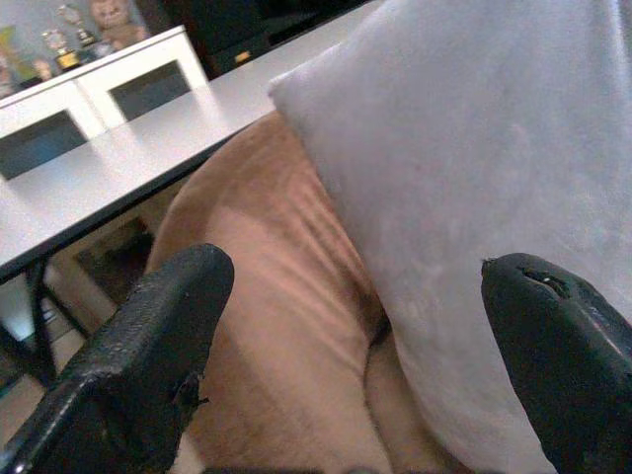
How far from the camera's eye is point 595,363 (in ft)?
0.211

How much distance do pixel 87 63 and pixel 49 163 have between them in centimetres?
29.2

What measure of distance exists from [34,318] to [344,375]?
0.565 metres

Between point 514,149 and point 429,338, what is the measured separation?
14.3cm

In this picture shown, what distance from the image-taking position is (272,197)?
1.790ft

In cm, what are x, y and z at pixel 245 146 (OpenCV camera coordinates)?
(-10.8, -13.1, 58.8)

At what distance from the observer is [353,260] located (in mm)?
587

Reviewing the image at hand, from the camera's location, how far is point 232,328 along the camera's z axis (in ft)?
1.301

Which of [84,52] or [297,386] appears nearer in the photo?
[297,386]

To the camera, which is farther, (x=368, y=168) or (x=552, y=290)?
(x=368, y=168)

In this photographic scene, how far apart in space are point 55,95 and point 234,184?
2.446 ft

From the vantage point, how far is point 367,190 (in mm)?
284

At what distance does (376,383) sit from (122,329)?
0.570 metres

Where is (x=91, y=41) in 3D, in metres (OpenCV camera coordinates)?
(-0.690, -0.588, 1.210)

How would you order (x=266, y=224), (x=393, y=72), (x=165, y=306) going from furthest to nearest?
(x=266, y=224), (x=393, y=72), (x=165, y=306)

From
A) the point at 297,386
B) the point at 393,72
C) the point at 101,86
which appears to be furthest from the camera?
the point at 101,86

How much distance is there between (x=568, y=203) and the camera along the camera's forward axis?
19.9 cm

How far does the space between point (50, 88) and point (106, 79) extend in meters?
0.128

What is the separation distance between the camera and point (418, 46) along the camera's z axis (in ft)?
0.789

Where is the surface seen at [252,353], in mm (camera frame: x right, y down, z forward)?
(-64, 112, 385)

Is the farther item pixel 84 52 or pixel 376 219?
pixel 84 52

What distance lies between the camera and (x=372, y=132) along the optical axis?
0.269 m

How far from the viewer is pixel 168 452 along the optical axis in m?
0.071
